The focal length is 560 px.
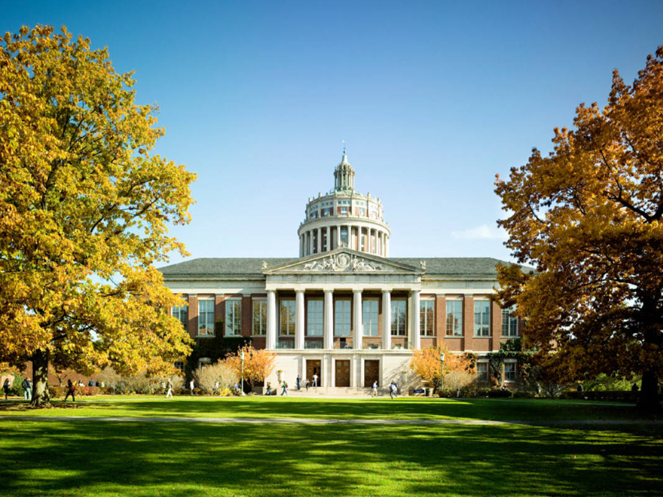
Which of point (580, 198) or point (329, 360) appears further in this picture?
point (329, 360)

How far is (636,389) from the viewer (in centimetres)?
4876

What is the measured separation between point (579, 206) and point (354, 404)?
17792 mm

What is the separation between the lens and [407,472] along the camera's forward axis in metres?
11.5

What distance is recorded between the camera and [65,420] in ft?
68.7

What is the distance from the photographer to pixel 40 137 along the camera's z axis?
19.6 meters

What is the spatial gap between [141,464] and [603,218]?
1991cm

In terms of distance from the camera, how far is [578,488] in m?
10.2

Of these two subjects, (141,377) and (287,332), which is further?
(287,332)

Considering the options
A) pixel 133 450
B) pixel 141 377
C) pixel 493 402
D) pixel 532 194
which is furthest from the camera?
pixel 141 377

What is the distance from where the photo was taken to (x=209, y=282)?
67176 millimetres

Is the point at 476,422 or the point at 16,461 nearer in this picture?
the point at 16,461

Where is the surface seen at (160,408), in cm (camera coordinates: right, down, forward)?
(-891, 835, 2918)

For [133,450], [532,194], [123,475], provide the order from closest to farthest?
[123,475] → [133,450] → [532,194]

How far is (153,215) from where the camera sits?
28.3m

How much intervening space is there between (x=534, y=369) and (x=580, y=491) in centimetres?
5117

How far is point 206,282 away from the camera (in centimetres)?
6718

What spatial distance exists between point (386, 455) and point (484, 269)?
5556 cm

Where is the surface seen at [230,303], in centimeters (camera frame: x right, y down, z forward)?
(-1208, 661, 6706)

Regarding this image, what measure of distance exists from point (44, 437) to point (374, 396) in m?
41.0

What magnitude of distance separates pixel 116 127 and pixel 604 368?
83.7ft

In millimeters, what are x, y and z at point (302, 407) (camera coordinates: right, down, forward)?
(-1582, 8854, 30911)

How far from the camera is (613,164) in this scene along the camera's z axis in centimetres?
2567
